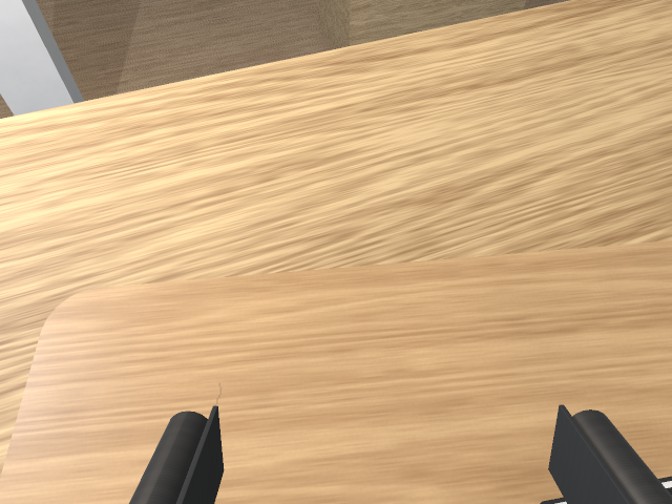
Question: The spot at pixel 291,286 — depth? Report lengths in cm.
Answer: The camera is 15 cm from the spot at pixel 291,286.

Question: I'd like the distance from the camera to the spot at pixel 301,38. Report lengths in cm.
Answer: Depth: 190 cm.

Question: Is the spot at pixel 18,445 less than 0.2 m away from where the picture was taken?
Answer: yes

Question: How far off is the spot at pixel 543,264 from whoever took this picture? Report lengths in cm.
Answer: About 16 cm.

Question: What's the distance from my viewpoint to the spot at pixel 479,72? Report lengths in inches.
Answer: Estimated at 8 in.

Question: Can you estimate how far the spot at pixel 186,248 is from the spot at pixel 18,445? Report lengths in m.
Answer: Just about 0.07 m.

